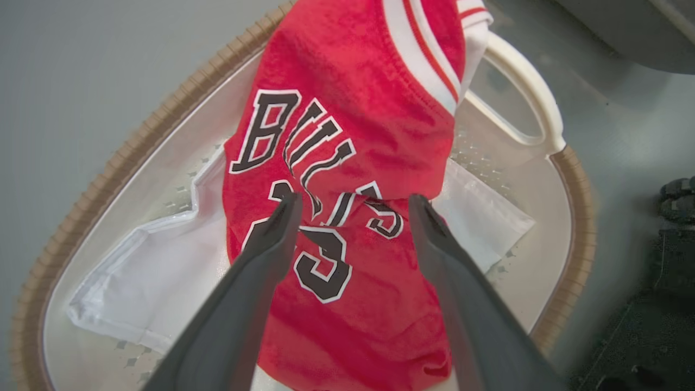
[INFO] the surface at 540,23 minus the white liner at 162,261 depth: 15.6 centimetres
[INFO] the surface at 428,306 minus the surface at 453,297 depth: 10.9 centimetres
[INFO] the surface at 555,220 minus the surface at 240,45 depth: 2.7 centimetres
[INFO] distance from camera to the surface at 558,303: 14.5 centimetres
